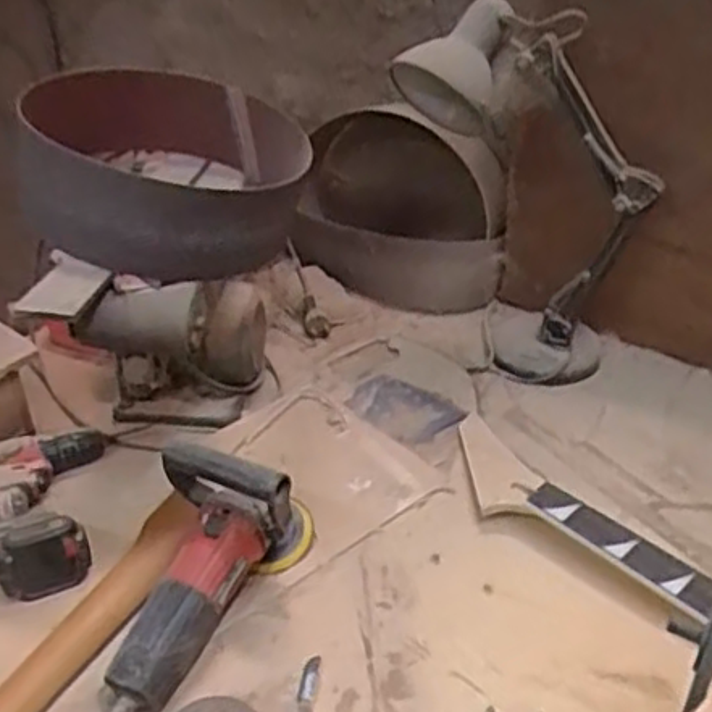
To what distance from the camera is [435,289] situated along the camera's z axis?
1269mm

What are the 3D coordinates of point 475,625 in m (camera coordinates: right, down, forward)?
(0.114, 0.257, 0.848)

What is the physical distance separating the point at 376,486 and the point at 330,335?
0.990 feet

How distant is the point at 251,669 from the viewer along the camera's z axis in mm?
804

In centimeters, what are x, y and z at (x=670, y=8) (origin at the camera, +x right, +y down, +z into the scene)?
(31.0, -34.2, 91.0)

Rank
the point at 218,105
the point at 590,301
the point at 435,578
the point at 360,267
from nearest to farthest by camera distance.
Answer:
the point at 435,578 < the point at 218,105 < the point at 590,301 < the point at 360,267

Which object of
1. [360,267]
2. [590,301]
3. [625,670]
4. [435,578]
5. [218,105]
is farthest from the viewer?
[360,267]

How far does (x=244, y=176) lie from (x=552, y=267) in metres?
0.460

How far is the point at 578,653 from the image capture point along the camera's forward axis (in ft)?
2.621

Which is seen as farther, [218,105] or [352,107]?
[352,107]

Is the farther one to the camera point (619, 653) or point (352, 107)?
point (352, 107)

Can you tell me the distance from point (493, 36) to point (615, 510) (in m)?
0.526

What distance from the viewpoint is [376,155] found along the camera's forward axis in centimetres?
135.9

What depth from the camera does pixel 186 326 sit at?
0.855 m

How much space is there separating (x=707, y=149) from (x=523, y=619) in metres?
0.531

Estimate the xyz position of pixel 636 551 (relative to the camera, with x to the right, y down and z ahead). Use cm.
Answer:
(27.0, 18.8, 86.5)

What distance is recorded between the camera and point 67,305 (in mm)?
788

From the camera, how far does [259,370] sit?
1126mm

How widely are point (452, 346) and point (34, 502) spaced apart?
1.891ft

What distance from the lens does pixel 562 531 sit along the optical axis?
89.9 centimetres

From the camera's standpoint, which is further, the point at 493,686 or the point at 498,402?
the point at 498,402

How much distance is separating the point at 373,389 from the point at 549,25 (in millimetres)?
467

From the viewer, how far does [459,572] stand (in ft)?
2.952
